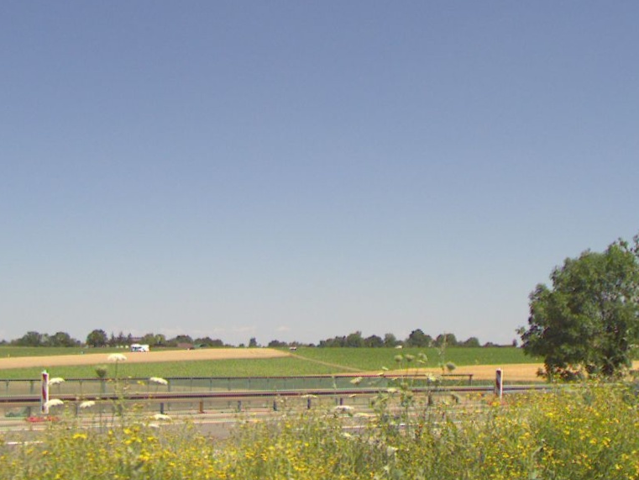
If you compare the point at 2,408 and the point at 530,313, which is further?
the point at 530,313

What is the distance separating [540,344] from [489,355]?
466 inches

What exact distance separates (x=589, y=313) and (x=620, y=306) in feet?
7.04

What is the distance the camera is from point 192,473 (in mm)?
2757

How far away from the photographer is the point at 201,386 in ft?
80.6

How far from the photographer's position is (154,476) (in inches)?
117

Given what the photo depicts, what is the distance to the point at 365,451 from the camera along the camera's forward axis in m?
3.88

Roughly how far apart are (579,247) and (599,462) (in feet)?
127

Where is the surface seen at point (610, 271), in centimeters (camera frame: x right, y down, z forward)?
(1386, 155, 4125)

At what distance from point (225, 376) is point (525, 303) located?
20.1 metres

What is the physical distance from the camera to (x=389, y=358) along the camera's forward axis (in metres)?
5.28

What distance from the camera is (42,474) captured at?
9.80 feet

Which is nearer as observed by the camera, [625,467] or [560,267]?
[625,467]

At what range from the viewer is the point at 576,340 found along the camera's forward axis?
128 ft

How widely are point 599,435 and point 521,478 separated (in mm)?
1049

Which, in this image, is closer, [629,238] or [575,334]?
[575,334]

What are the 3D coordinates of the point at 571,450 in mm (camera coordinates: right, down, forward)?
(1307, 1060, 4356)

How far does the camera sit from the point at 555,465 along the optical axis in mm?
4077

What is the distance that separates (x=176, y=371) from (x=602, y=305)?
2267cm

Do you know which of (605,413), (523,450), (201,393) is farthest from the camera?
(201,393)

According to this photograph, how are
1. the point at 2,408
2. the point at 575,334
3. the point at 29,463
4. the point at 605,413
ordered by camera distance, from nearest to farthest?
the point at 29,463
the point at 605,413
the point at 2,408
the point at 575,334

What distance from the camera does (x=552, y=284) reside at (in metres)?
39.6

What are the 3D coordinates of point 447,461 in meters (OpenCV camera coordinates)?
(0.63, 1.06, 4.08)
